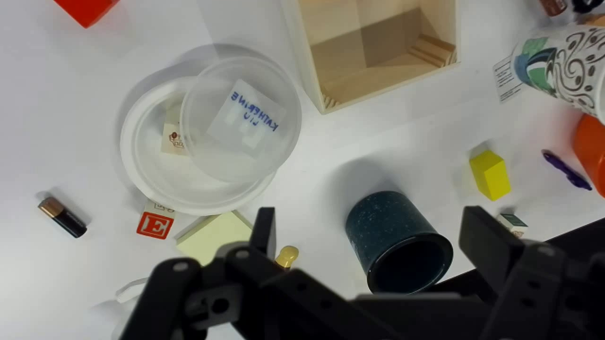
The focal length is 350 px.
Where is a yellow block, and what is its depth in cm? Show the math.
Location: (490, 175)
Opposite edges: (483, 152), (499, 198)
Size in the image = √((499 - 483)² + (198 - 152)²) = 49 px
Physical size ≈ 6.8 cm
Distance = focal length × physical size / size in the image = 350 × 6.8 / 49 = 48.6 cm
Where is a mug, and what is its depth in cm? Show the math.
Location: (385, 221)
Opposite edges: (358, 258), (432, 227)
Size in the image = √((432 - 358)² + (258 - 227)²) = 80 px
Physical size ≈ 9.2 cm
Distance = focal length × physical size / size in the image = 350 × 9.2 / 80 = 40.2 cm
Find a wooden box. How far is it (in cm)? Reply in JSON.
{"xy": [383, 46], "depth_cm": 34.6}
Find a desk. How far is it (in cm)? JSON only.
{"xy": [415, 147], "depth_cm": 43.2}
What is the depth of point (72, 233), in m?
0.353
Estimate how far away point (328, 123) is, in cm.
38.0
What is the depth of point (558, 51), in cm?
34.3
